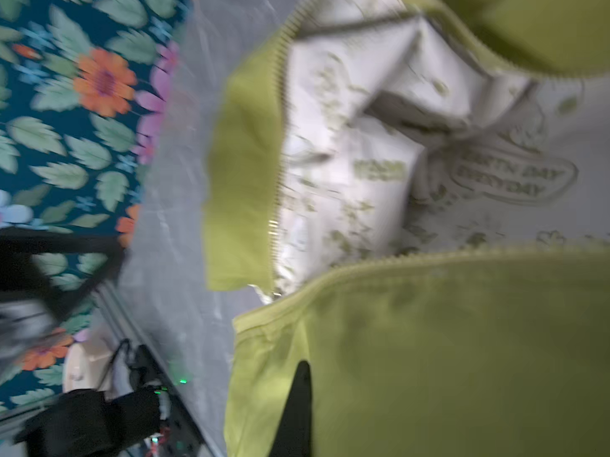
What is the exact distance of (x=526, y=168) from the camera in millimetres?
185

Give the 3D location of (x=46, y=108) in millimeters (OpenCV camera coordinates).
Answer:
(-420, -184, 456)

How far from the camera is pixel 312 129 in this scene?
170mm

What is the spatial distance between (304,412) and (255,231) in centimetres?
20.1

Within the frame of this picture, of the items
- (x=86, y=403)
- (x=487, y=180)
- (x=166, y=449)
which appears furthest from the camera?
(x=166, y=449)

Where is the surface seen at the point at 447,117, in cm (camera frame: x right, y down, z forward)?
(9.9, -7.3, 19.1)

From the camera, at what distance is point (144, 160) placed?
59.4 centimetres

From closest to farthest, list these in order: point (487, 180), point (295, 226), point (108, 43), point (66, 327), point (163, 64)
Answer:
point (487, 180) < point (295, 226) < point (108, 43) < point (163, 64) < point (66, 327)

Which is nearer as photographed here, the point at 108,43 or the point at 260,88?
the point at 260,88

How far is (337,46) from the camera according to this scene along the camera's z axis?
0.535 feet

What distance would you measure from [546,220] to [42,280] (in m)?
0.296

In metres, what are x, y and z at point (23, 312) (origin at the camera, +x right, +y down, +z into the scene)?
(-0.154, 0.042, 0.160)

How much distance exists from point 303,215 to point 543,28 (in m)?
0.189

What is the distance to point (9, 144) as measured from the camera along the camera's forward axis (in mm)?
442

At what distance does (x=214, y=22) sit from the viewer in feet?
1.399

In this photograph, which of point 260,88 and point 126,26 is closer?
point 260,88

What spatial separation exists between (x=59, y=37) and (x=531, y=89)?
2.046ft

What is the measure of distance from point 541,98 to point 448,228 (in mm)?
103

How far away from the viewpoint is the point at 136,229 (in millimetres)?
549

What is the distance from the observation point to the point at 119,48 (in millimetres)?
490

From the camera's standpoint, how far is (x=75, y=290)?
6.63 inches

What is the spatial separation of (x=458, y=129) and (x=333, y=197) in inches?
4.07

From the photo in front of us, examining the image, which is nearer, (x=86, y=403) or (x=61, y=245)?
(x=61, y=245)
